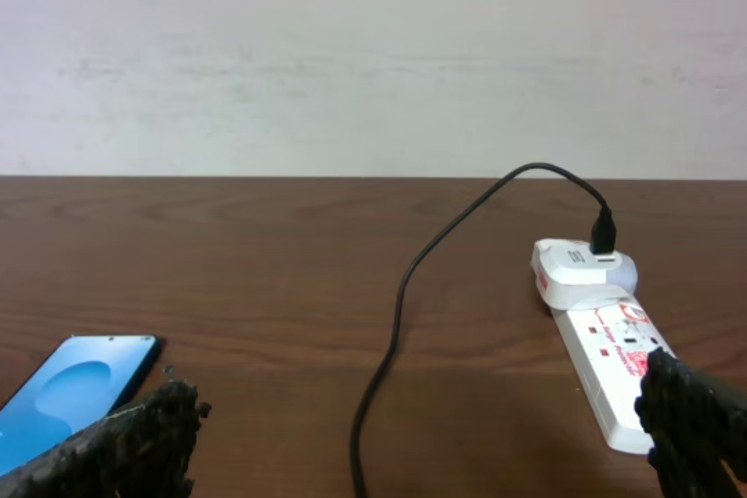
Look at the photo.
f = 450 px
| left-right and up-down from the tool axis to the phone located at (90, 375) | left by 21.6 centimeters, then down by 13.7 centimeters |
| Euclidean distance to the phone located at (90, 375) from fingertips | 30.7 centimeters |
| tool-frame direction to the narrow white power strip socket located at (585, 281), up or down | down |
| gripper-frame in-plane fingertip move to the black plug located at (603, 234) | right by 14.9 centimeters, then down by 5.9 centimeters |
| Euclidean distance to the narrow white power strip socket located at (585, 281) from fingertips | 26.8 centimeters |
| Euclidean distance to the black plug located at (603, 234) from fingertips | 28.5 centimeters |
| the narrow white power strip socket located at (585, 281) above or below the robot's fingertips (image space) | above |
